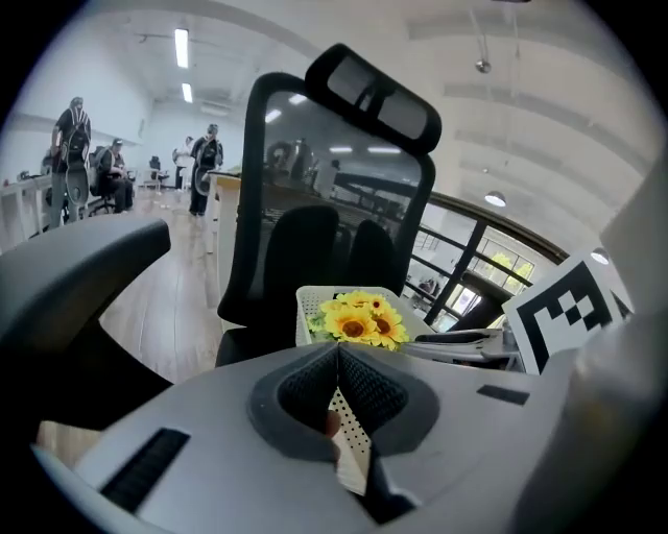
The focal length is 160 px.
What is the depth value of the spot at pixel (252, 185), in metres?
0.247 metres or so.

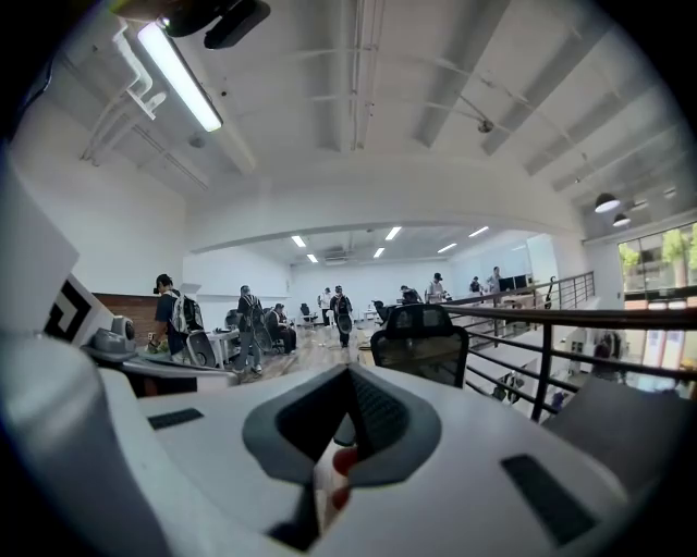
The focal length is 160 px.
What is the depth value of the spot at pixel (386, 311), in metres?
3.081 metres or so.

